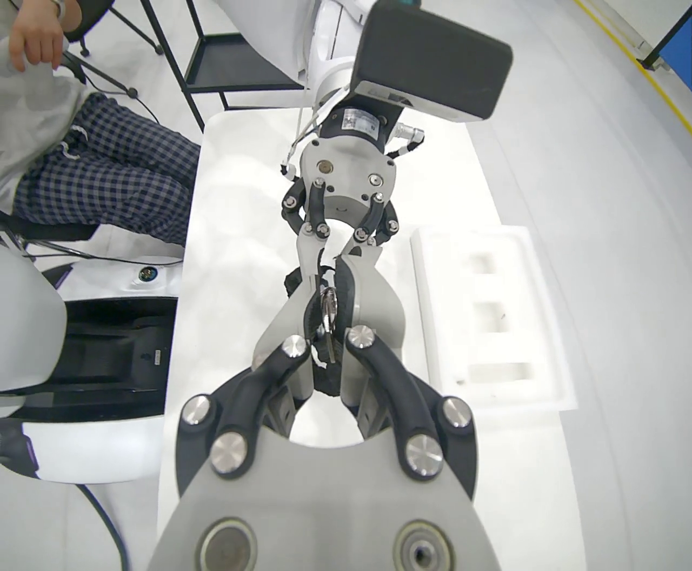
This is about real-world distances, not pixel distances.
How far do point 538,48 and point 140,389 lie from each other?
10.007 ft

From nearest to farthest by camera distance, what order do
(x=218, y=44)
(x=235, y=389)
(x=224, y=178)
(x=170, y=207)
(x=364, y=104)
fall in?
(x=235, y=389)
(x=364, y=104)
(x=224, y=178)
(x=170, y=207)
(x=218, y=44)

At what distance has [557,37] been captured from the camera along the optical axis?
1.823 m

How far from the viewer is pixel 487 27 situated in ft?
5.882

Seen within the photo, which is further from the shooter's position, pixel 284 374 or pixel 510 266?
pixel 510 266

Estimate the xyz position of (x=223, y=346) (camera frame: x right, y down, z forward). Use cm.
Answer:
(-18.2, 11.3, 40.6)

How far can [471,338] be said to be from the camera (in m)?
0.393

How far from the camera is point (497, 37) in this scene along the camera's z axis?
1.755 meters

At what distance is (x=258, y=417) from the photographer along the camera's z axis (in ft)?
0.208

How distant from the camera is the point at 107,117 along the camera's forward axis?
609mm

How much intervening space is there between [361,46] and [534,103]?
2.119 m

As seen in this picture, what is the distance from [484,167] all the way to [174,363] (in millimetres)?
1549

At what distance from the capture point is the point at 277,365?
0.077 m

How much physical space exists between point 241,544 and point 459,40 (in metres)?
0.168

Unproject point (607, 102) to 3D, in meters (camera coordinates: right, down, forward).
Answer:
(1.872, -1.194, 1.571)

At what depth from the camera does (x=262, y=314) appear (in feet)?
1.395

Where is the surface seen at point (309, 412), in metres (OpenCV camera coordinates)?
(-0.043, 0.204, 0.380)

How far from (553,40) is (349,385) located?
3.072m

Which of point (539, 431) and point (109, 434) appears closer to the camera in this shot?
point (539, 431)

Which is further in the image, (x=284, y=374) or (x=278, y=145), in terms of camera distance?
(x=278, y=145)

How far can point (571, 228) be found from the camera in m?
1.214

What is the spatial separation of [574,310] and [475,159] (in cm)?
99.6

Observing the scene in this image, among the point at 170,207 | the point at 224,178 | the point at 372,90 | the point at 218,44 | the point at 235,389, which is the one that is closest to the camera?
the point at 235,389
